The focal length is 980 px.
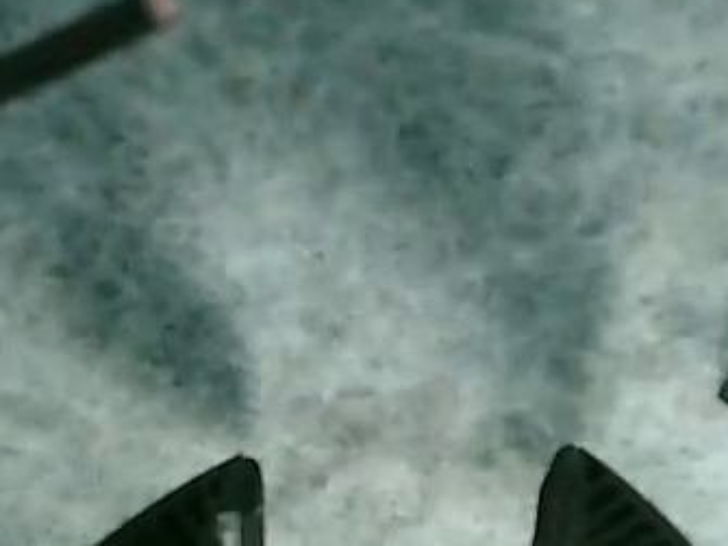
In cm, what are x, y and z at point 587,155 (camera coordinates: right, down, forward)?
(2.4, -1.3, 10.6)

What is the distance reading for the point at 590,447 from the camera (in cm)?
12.4

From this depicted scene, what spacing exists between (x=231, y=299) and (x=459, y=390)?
0.099 feet

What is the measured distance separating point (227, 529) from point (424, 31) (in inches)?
2.24

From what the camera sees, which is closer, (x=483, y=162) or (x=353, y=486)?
(x=483, y=162)

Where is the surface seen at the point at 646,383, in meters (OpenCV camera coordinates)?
(0.034, 0.014, 0.120)

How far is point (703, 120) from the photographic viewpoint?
104mm

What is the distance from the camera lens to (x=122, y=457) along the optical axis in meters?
0.127

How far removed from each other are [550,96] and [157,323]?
5.3 centimetres

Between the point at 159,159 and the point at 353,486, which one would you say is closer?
the point at 159,159

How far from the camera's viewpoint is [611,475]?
0.113 m

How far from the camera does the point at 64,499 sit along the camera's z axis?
0.130 metres

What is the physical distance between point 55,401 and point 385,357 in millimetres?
42

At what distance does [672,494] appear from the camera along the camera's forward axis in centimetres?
12.8

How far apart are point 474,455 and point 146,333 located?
44 mm

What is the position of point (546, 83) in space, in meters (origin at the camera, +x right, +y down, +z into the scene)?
(0.019, -0.020, 0.103)

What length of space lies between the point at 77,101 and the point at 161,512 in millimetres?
45

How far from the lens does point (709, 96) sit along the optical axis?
0.103m

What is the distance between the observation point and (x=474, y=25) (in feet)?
0.329

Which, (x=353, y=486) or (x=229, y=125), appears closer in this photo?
(x=229, y=125)

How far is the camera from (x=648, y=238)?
111mm
